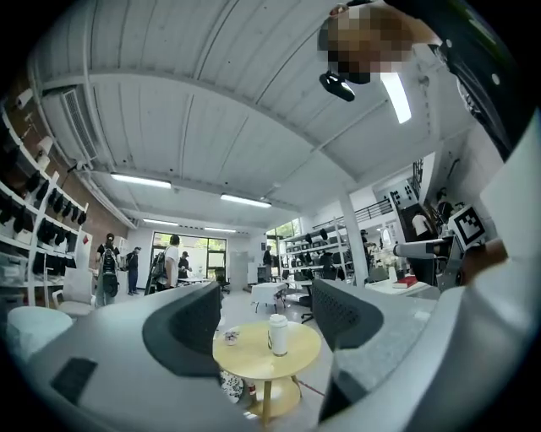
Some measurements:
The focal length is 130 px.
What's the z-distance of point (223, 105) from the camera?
It's 4.0 feet away.
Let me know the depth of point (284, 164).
Point (284, 164) sits about 7.7 feet away.
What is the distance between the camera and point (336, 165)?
6.8 feet from the camera.
